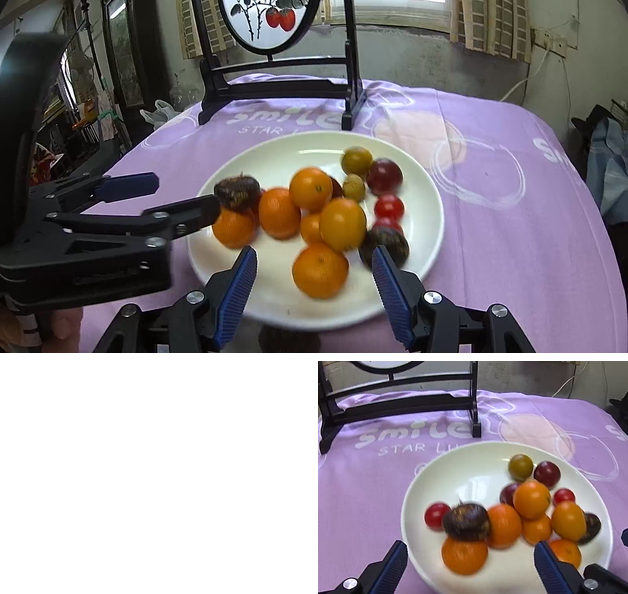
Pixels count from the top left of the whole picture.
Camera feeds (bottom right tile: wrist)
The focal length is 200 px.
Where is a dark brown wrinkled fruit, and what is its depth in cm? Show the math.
Location: (467, 526)
Endpoints: (442, 522), (489, 521)
Apparent span = √((489 − 442)² + (522 − 521)²) = 47 px
True span ≈ 4.1 cm
Depth = focal length × true span / apparent span = 200 × 4.1 / 47 = 17.4 cm
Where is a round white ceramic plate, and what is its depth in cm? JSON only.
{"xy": [441, 476], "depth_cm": 26.9}
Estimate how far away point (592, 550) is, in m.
0.201
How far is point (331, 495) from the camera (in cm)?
25.9
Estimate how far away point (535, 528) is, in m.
0.200
